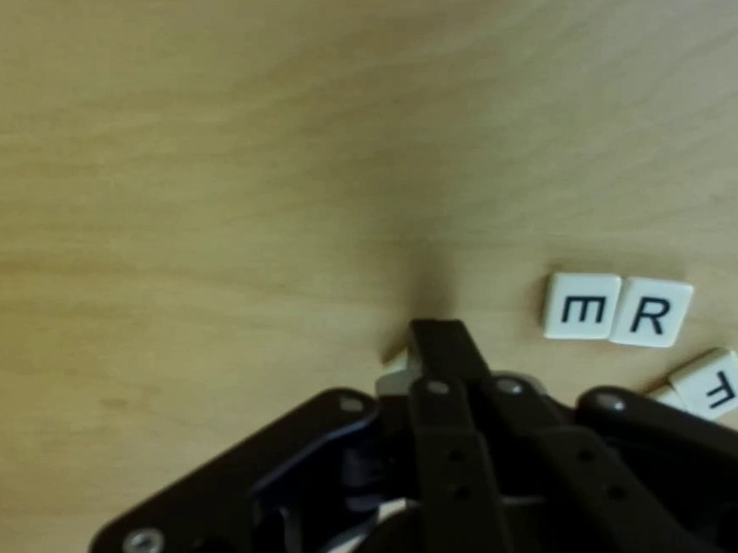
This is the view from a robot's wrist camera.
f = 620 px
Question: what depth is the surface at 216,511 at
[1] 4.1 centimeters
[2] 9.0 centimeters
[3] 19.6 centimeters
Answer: 2

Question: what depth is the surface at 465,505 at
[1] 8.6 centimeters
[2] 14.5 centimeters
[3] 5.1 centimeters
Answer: 1

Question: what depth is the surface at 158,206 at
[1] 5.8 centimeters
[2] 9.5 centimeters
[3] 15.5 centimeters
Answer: 3

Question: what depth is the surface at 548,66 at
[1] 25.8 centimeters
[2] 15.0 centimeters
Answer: 2

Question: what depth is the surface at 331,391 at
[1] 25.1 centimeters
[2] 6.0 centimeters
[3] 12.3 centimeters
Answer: 3

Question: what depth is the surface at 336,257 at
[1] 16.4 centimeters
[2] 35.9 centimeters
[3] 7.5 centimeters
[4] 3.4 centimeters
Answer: 1

